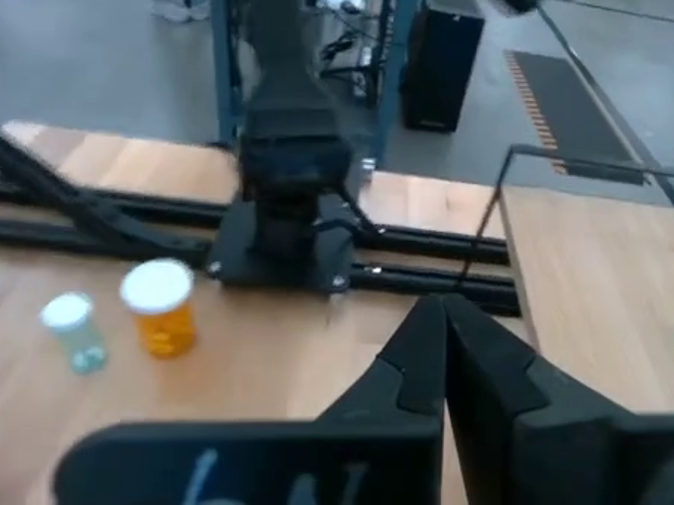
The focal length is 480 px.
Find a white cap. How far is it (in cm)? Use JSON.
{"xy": [159, 281], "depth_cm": 34.2}
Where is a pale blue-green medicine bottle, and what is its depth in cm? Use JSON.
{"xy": [67, 320], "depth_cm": 31.4}
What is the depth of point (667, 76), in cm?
351.9
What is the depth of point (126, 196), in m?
0.461
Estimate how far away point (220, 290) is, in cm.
42.5
